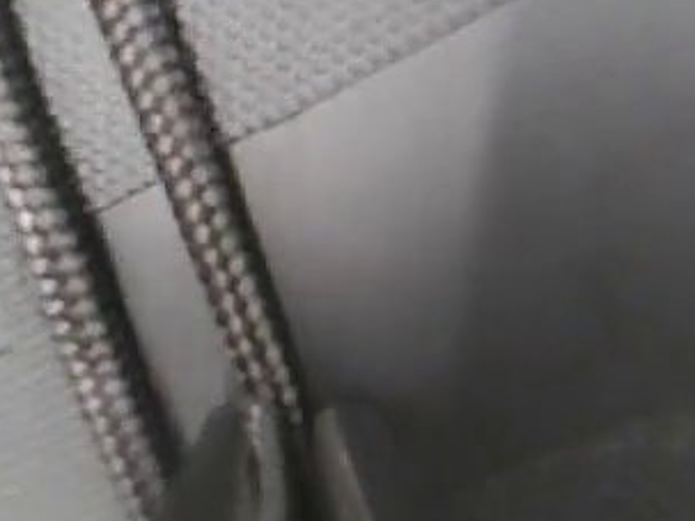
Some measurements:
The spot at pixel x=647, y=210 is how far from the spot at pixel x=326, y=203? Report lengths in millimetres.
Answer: 31 millimetres.
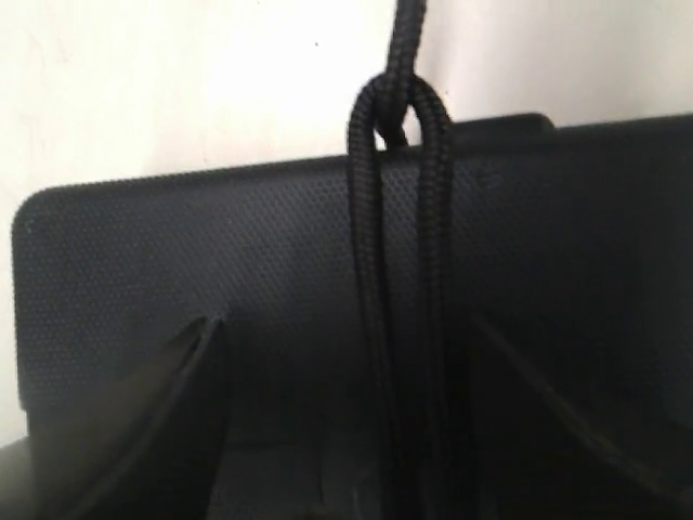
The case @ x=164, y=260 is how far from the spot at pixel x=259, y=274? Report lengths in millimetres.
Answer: 25 millimetres.
